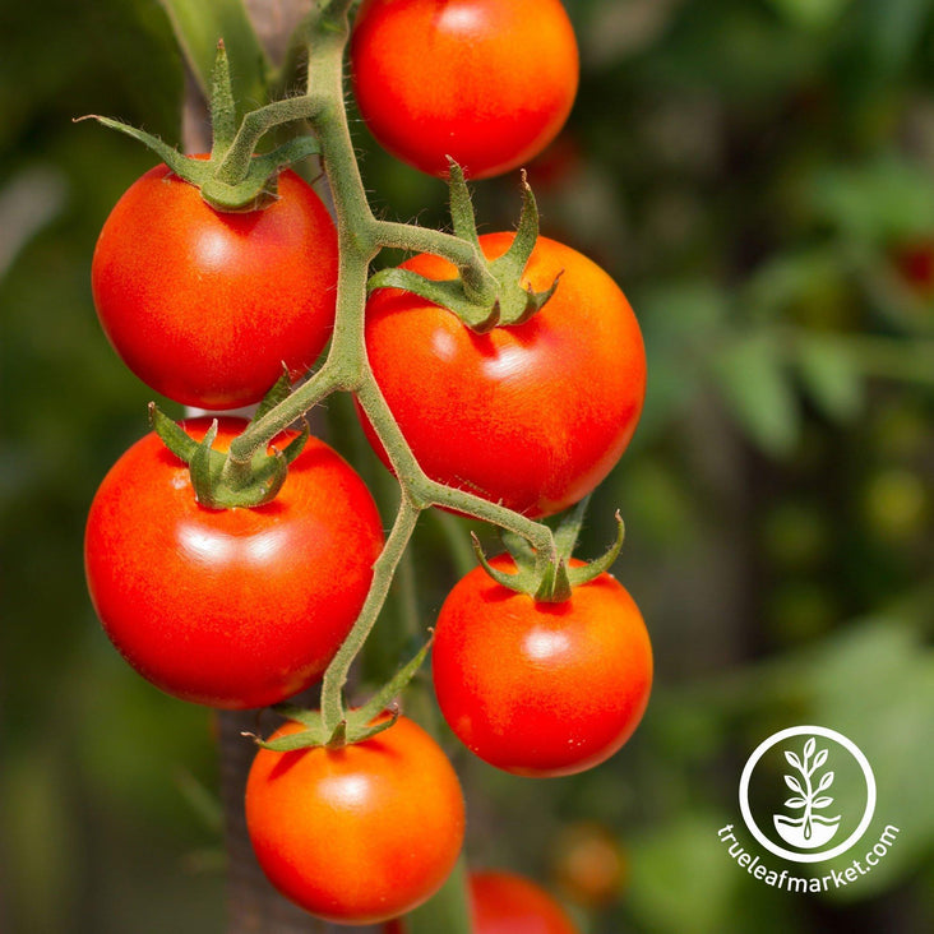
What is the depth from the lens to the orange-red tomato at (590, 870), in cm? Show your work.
Edges: (590, 823), (590, 907)
Real size across the view ≈ 2.3 cm
Apparent size = 907 − 823 = 84 px
Focal length ≈ 3140 px
Distance = focal length × real size / apparent size = 3140 × 2.3 / 84 = 86.0 cm
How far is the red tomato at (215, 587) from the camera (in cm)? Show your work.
Edges: (83, 547), (382, 547)
Real size across the view ≈ 3.2 cm
Apparent size = 382 − 83 = 299 px
Distance = focal length × real size / apparent size = 3140 × 3.2 / 299 = 33.6 cm
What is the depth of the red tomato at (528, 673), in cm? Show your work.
Edges: (432, 672), (653, 672)
Real size across the view ≈ 2.4 cm
Apparent size = 653 − 432 = 221 px
Distance = focal length × real size / apparent size = 3140 × 2.4 / 221 = 34.1 cm
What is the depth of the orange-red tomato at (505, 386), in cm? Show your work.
Edges: (540, 236), (540, 518)
Real size across the view ≈ 3.0 cm
Apparent size = 518 − 236 = 282 px
Distance = focal length × real size / apparent size = 3140 × 3.0 / 282 = 33.4 cm
